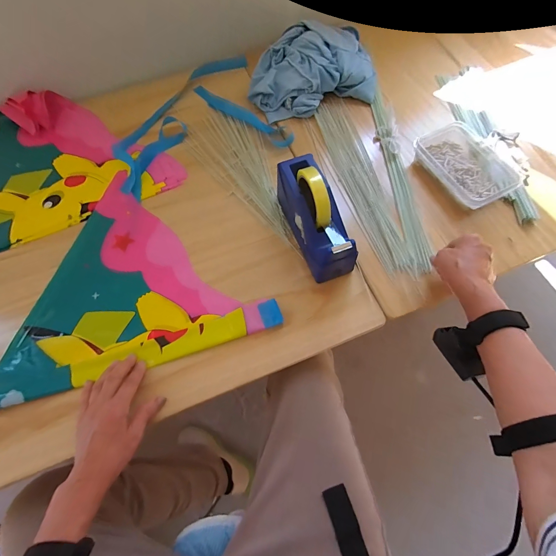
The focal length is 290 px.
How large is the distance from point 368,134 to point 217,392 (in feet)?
1.957

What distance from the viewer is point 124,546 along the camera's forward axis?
42.6 centimetres

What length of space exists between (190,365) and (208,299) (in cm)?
11.2

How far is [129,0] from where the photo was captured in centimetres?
86.3

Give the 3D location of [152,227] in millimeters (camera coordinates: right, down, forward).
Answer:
(-244, -98, 569)

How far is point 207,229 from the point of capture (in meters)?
0.564

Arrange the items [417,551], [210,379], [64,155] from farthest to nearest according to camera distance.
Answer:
1. [417,551]
2. [64,155]
3. [210,379]

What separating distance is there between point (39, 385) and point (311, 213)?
1.651 ft

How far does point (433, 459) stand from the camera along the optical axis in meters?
0.812

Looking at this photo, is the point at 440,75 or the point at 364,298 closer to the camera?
the point at 364,298

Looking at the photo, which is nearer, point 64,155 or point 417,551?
point 64,155

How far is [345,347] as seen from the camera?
1007mm

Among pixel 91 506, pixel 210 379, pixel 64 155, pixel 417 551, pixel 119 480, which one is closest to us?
pixel 91 506

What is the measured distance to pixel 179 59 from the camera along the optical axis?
952mm

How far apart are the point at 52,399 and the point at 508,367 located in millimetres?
617

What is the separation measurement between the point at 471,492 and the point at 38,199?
1.198 m

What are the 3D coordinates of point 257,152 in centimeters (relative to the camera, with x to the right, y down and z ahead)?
(-4.4, -27.0, 62.7)

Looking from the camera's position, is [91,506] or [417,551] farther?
[417,551]

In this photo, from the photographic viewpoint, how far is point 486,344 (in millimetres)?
336

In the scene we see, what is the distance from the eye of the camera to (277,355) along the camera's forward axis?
0.470 metres

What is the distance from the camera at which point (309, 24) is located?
0.694m

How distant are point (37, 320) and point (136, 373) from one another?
215 mm

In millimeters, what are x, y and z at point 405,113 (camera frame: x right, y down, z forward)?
(297, -384, 681)
